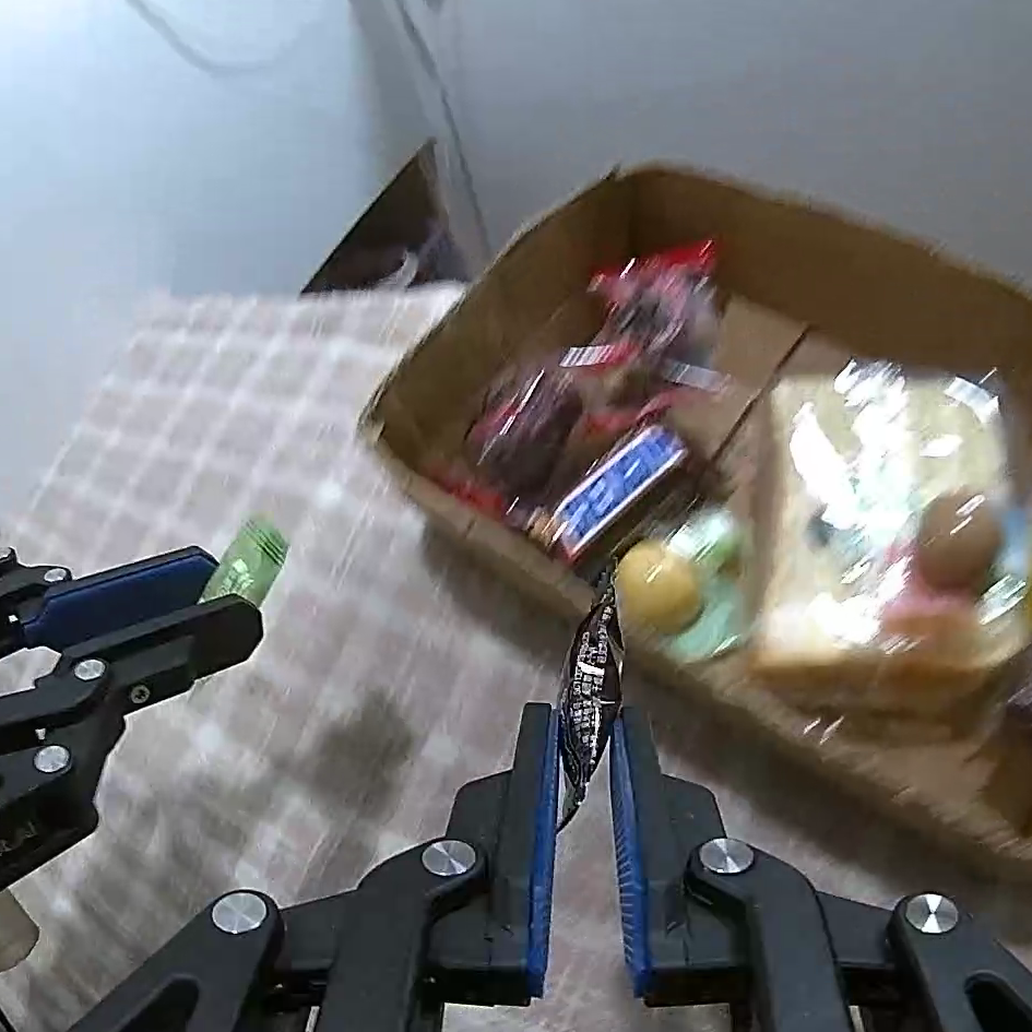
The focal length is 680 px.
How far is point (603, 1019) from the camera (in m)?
0.167
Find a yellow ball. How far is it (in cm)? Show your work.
Position in the image: (659, 591)
Opposite edges: (618, 567), (701, 610)
Size in pixels = sqrt((701 - 618)**2 + (610 - 567)**2) = 93 px
Actual size ~ 3.0 cm
Depth = focal length * actual size / size in pixels = 680 * 3.0 / 93 = 21.9 cm
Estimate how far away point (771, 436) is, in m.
0.215
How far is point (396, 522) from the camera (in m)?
0.263
